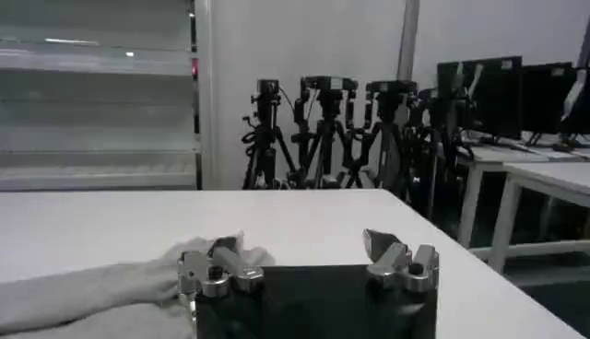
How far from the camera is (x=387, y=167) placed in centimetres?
130.8

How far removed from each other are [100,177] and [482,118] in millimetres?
1687

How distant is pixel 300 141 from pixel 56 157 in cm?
99.8

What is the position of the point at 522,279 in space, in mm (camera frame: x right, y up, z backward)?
(1114, -518, -1505)

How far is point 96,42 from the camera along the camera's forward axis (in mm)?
1250

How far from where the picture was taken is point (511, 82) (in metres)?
1.31

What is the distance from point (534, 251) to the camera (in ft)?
5.42

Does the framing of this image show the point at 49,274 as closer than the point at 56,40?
Yes

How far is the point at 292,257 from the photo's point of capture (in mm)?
460

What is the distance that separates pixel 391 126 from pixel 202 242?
41.53 inches

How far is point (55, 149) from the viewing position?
1.30m

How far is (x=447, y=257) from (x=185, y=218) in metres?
0.46

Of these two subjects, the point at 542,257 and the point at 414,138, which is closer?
the point at 414,138

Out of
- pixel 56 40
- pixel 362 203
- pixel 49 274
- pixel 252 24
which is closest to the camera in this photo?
pixel 49 274

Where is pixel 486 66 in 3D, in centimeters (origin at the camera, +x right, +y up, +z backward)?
(88.1, 51.0, -142.0)

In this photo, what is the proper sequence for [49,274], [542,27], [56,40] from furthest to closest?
[542,27]
[56,40]
[49,274]

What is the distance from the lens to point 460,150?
1.27m

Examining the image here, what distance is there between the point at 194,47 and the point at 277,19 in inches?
31.87

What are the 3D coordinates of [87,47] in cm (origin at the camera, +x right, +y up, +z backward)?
(-87.1, 52.7, -124.3)

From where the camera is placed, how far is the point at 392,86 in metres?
1.26

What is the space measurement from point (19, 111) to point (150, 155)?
20.98 inches

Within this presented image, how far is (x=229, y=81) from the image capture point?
154.6 centimetres

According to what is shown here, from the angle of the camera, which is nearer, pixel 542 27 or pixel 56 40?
pixel 56 40
